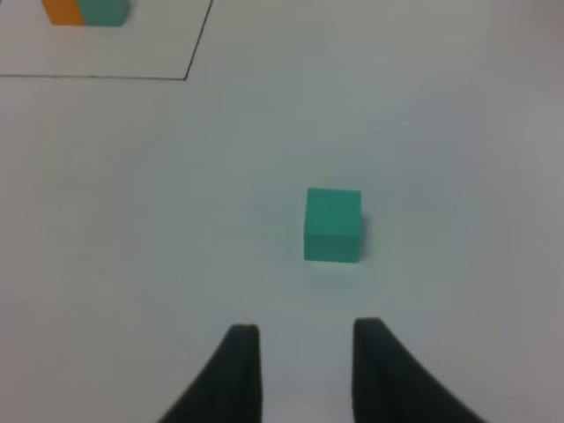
| estimated depth of the teal cube | 38cm |
| lateral gap to the teal cube | 4cm to the right |
